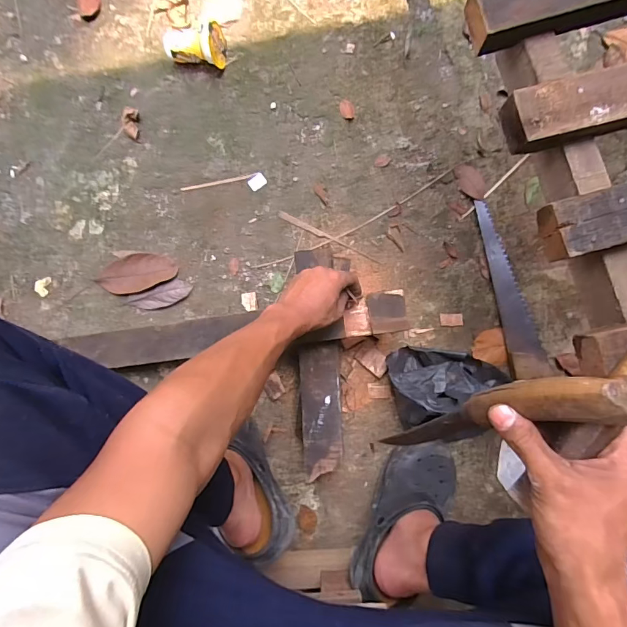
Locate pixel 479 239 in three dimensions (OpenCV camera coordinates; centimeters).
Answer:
(29.7, -13.2, 73.4)

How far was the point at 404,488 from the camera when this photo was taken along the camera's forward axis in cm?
63.0

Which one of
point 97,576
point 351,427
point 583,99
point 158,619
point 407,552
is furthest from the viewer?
point 351,427

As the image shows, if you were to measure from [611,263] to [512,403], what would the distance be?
0.26 meters

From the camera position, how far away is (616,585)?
25.1cm

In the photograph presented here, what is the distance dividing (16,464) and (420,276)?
0.64m

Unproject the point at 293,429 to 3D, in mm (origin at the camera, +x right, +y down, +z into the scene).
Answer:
(-35, 205, 725)

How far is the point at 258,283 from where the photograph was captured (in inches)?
28.96

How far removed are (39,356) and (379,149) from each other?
0.65 m

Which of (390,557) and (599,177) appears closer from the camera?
(599,177)

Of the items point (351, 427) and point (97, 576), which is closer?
point (97, 576)

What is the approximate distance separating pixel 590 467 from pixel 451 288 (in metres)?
0.50

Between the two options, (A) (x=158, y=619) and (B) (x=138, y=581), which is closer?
(B) (x=138, y=581)

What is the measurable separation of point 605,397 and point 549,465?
61 mm

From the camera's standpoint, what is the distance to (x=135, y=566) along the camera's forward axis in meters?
0.21

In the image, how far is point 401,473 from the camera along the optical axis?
648mm

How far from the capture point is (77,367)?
313mm

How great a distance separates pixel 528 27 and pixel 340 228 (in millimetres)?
382

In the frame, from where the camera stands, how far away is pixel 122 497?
0.765 ft

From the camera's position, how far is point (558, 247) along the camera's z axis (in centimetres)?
42.2

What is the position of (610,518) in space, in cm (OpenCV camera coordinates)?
(18.3, 12.6, 25.3)

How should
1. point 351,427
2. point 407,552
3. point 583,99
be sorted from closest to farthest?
point 583,99 < point 407,552 < point 351,427

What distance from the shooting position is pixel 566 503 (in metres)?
0.26
